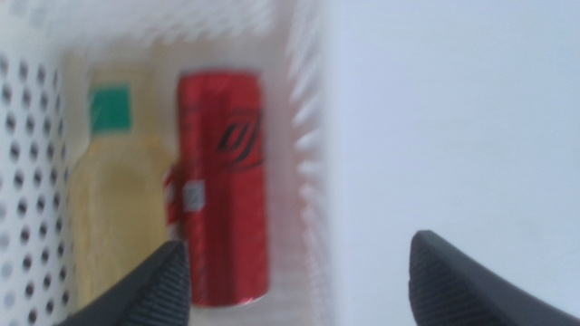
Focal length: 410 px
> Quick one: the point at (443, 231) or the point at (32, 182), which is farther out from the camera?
the point at (443, 231)
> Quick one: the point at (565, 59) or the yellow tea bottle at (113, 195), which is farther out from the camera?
the point at (565, 59)
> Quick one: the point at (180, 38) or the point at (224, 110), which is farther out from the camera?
the point at (180, 38)
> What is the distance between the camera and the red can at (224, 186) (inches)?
9.1 in
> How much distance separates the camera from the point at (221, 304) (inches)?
9.1 in
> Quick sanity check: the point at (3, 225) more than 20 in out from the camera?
no
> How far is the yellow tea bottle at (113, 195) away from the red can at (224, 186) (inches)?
2.3 in
